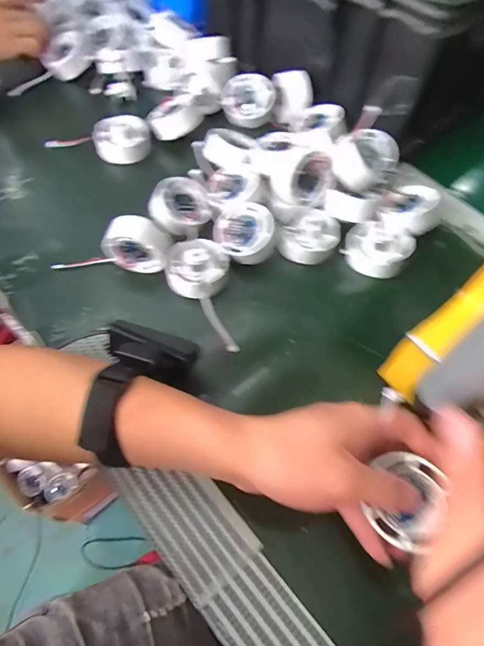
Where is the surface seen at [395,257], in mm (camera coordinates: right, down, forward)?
(146, -62, 389)

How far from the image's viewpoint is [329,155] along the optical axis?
393 millimetres

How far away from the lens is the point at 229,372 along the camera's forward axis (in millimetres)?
358

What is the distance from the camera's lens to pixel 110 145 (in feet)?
1.57

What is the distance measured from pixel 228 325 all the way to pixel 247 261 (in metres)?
0.07

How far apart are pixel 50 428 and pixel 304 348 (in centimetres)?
20.9

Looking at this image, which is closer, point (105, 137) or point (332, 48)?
point (332, 48)

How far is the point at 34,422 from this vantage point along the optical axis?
26.8 cm

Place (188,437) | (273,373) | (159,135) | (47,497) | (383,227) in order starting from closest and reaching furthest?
(188,437)
(273,373)
(383,227)
(159,135)
(47,497)

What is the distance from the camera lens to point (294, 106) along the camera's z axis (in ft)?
1.63

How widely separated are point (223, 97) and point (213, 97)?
1.5 cm

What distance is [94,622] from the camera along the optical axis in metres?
0.41

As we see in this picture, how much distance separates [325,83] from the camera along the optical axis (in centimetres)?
47.4

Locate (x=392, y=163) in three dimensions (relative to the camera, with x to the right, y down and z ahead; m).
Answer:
(0.163, -0.172, 0.442)

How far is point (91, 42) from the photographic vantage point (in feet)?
1.91

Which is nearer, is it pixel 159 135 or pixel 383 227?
pixel 383 227

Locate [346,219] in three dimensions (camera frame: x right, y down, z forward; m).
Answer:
(0.106, -0.105, 0.416)

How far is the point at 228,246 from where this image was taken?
397mm

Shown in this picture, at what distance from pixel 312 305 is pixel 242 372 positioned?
91mm

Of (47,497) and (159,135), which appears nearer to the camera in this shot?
(159,135)

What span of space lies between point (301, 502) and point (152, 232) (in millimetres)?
277

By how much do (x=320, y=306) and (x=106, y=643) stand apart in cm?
38.3

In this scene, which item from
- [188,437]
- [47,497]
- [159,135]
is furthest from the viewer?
[47,497]
